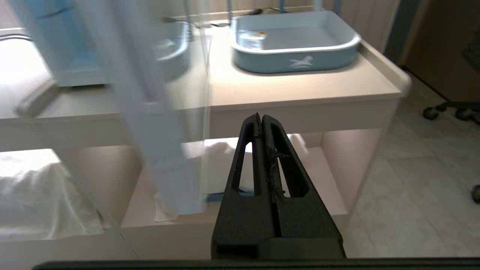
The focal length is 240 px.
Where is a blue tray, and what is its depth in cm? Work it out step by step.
Position in the image: (296, 56)
Opposite edges: (230, 45), (359, 35)
Size in pixels = √((359 - 230)² + (45 - 35)²) = 129 px
Actual size ≈ 34.2 cm
Depth = focal length · actual size / size in pixels = 240 · 34.2 / 129 = 63.6 cm
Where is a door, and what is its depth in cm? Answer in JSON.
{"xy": [150, 93], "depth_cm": 19.5}
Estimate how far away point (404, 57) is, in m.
2.336
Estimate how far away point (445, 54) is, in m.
1.927
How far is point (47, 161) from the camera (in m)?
0.840
